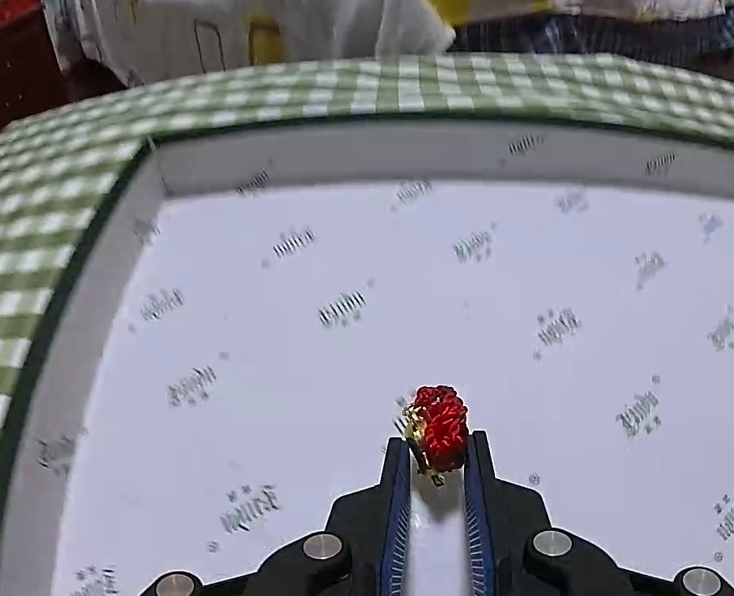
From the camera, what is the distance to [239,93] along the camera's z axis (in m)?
0.306

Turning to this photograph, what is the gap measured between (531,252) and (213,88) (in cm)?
26.3

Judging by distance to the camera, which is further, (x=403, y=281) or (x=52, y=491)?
(x=403, y=281)

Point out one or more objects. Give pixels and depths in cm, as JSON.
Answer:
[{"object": "bright red knotted charm", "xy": [442, 427], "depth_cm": 10.6}, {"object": "tray", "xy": [274, 174], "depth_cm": 21.7}]

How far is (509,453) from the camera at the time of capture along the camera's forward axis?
0.133 m

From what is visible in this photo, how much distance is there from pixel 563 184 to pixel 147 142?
198mm

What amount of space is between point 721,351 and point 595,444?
72 millimetres

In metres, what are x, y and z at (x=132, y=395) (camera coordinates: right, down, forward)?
(-0.083, 0.032, 0.154)

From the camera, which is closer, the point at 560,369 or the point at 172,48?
the point at 560,369

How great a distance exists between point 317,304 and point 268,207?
63 millimetres

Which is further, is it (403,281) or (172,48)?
(172,48)

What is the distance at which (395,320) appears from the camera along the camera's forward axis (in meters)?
0.168

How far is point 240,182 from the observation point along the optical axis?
21.9cm

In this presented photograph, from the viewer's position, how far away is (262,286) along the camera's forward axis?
18.2cm

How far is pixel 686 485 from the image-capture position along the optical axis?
11.8cm

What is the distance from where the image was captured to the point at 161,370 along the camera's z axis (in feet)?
0.525

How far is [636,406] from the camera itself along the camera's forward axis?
0.138m

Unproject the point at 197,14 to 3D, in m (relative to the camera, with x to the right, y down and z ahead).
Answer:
(-0.280, -0.442, 0.636)
